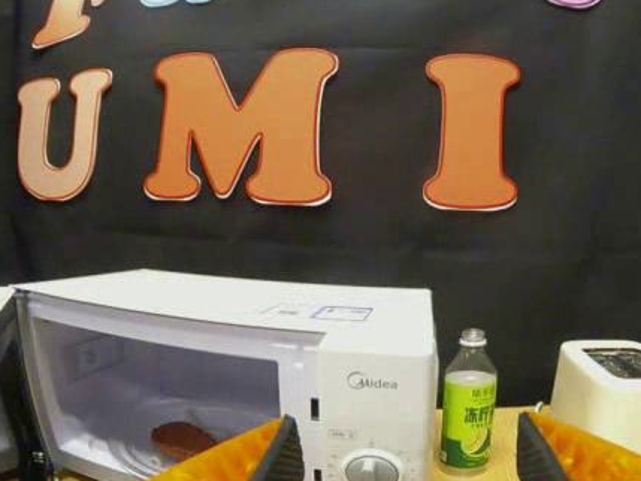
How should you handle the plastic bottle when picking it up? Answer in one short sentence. Grip it gently around its middle and keep it upright so the thin plastic isn't crushed.
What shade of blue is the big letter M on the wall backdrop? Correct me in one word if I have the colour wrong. Orange
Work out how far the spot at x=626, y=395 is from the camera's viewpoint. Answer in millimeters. roughly 359 mm
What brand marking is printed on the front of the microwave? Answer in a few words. The word "Midea" with a logo.
